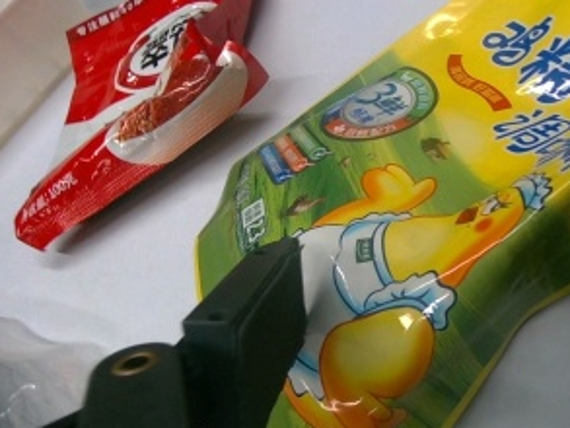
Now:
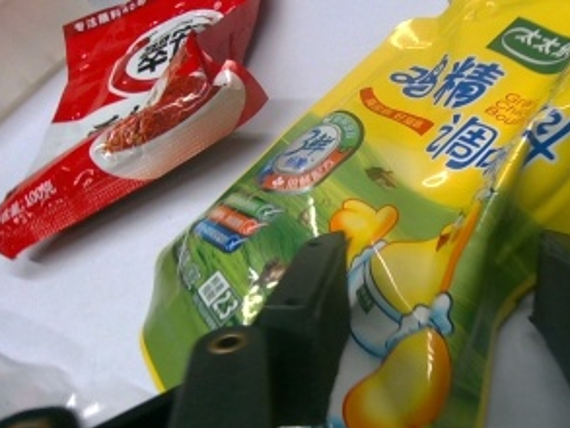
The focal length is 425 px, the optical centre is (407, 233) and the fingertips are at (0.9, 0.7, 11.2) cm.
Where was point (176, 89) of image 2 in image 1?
[181, 73]
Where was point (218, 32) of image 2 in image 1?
[216, 19]
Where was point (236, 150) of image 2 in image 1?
[245, 130]
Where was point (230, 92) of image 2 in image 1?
[232, 72]
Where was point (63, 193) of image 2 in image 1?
[83, 183]
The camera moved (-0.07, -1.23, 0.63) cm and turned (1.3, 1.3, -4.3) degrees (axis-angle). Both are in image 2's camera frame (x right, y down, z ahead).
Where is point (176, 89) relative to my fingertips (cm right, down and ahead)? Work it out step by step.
Same point in image 1: (181, 73)
Lens distortion: small
Without the rotation = (181, 73) rotated by (-1.3, -1.3, 4.3) degrees = (183, 65)
Shift in y = 65 − 89 = -24 px
Pixels from centre = 65 − 233 = -168 px
Depth = (focal length × move down − pixels from centre × move ahead) / shift = (425 × (-1.23) − (-168) × 0.63) / (-24) = (-522.75 − (-105.84)) / (-24) = -416.91 / (-24) = 17.4 cm
Right of the camera = (x − centre x) × depth / focal length = (176 − 407) × 17.4 / 425 = -9.5 cm
Down from the camera = (y − centre y) × depth / focal length = (89 − 233) × 17.4 / 425 = -5.9 cm
From the fingertips = (right, down, depth) − fingertips = (-9.5, -5.9, 17.4) − (0.9, 0.7, 11.2) = (-10.4, -6.6, 6.2) cm
If I closed now, would that point be between the fingertips? no
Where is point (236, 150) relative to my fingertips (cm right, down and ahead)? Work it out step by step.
Same point in image 1: (245, 130)
Lens distortion: small
Without the rotation = (245, 130) rotated by (-1.3, -1.3, 4.3) degrees = (243, 127)
Shift in y = 127 − 150 = -23 px
Pixels from centre = 127 − 233 = -106 px
Depth = (focal length × move down − pixels from centre × move ahead) / shift = (425 × (-1.23) − (-106) × 0.63) / (-23) = (-522.75 − (-66.78)) / (-23) = -455.97 / (-23) = 19.8 cm
Right of the camera = (x − centre x) × depth / focal length = (236 − 407) × 19.8 / 425 = -8.0 cm
Down from the camera = (y − centre y) × depth / focal length = (150 − 233) × 19.8 / 425 = -3.9 cm
From the fingertips = (right, down, depth) − fingertips = (-8.0, -3.9, 19.8) − (0.9, 0.7, 11.2) = (-8.9, -4.6, 8.6) cm
If I closed now, would that point be between the fingertips? no
